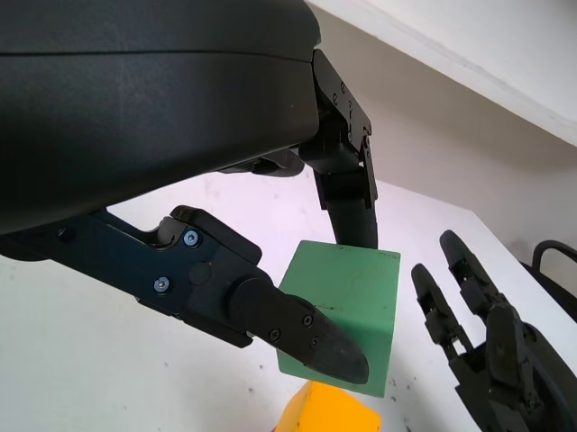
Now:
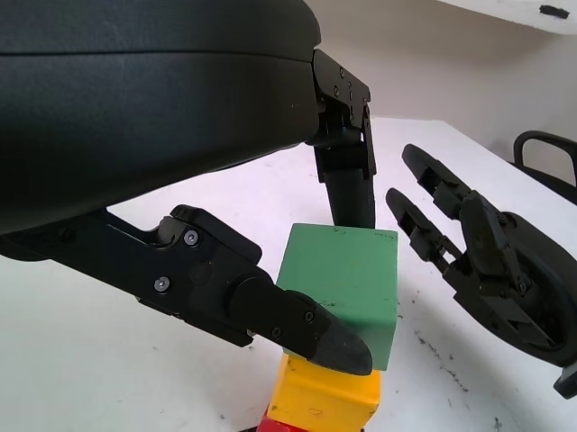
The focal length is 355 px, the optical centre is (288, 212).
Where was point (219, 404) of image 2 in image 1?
out of view
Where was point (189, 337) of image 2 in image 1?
[200, 362]
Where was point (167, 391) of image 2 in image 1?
[170, 409]
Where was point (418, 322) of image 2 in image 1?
[410, 406]
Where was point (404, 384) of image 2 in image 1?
out of view
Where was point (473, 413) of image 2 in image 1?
out of view
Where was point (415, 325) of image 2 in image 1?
[405, 411]
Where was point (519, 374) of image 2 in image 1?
out of view
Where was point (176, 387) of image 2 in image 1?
[178, 407]
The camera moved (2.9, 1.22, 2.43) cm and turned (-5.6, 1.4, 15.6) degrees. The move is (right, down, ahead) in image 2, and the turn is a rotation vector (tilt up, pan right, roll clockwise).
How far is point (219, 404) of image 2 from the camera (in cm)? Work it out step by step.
Match in image 1: out of view, so can't triangulate
Depth by eye ≈ 24.0 cm
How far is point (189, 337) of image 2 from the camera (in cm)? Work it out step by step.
Match in image 1: (200, 362)
Lens distortion: small
Corrected for the turn = (200, 362) rotated by (5.6, -1.4, -15.6) degrees = (232, 342)
Shift in x = 232 − 189 = 43 px
Pixels from centre = 232 − 288 = -56 px
Depth = (focal length × move right − pixels from centre × move ahead) ÷ shift = (355 × 2.9 − (-56) × 2.43) ÷ 43 = (1029.5 − (-136.08)) ÷ 43 = 1165.58 ÷ 43 = 27.1 cm
